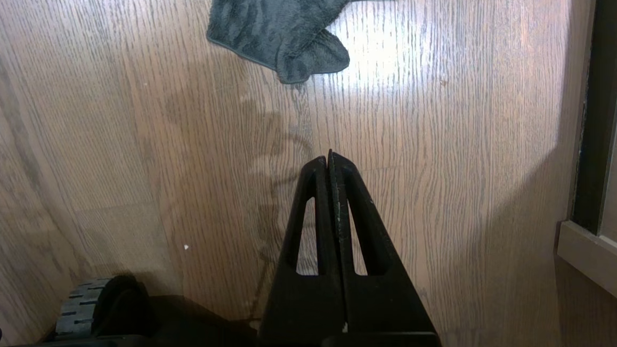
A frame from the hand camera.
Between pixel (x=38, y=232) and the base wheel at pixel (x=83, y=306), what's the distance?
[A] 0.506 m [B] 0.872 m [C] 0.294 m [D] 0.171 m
D
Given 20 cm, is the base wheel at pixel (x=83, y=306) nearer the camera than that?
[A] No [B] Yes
A
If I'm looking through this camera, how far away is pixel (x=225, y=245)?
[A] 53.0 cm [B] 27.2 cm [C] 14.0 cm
A
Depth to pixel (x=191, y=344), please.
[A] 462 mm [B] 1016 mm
A
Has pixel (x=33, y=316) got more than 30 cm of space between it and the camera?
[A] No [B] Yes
B
